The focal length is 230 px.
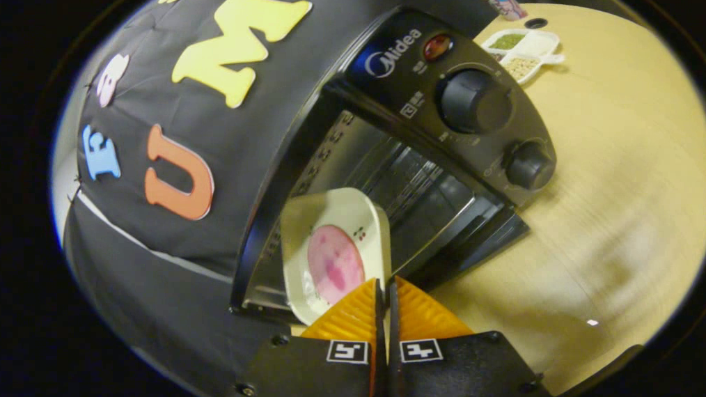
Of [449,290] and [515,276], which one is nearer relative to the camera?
[515,276]

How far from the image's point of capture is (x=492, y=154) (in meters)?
0.113

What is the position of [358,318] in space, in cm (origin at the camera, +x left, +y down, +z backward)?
(-0.1, 6.4, -9.1)

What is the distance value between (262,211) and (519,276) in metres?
0.216

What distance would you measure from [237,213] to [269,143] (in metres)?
0.234

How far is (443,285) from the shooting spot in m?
0.219

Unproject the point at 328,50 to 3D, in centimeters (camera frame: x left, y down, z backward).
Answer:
(6.1, -33.7, -35.7)

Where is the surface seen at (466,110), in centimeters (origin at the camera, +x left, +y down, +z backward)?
(-4.9, -4.4, -8.1)

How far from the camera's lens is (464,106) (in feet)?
0.265

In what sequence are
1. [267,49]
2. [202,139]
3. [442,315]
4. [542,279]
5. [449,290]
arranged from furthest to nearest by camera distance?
[202,139] → [267,49] → [449,290] → [542,279] → [442,315]

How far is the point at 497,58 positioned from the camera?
23.7cm

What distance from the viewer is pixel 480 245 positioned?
0.173 metres

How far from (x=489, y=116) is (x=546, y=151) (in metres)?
0.083

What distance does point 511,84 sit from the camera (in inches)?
3.19

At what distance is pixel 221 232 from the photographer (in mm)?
554

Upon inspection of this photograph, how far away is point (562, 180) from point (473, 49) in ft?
0.547

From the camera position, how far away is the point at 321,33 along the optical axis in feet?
1.080

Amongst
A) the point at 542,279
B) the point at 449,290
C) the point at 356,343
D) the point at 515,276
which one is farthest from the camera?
the point at 449,290

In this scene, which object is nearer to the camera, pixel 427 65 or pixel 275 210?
pixel 427 65

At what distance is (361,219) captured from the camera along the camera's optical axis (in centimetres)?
16.9

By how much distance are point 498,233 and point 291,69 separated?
0.475 m

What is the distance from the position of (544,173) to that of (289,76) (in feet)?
1.533

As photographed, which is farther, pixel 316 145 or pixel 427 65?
pixel 316 145
